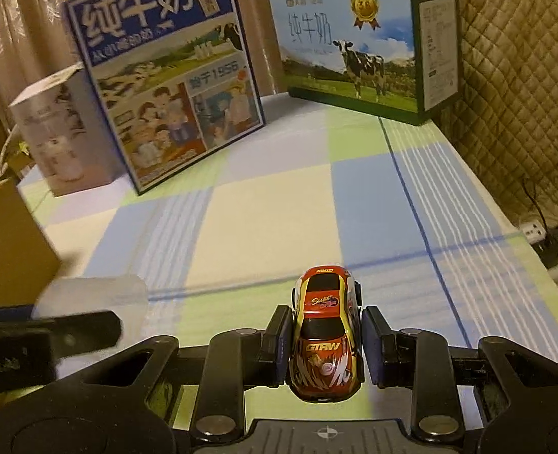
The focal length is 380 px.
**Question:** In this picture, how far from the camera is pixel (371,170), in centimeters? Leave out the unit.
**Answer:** 41.8

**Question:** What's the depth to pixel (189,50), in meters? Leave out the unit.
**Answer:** 0.452

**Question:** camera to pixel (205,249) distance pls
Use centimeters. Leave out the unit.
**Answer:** 38.0

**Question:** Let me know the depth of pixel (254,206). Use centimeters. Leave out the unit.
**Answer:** 41.8

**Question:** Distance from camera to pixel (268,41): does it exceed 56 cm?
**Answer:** yes

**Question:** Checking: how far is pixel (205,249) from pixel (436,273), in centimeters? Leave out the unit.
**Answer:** 22.2

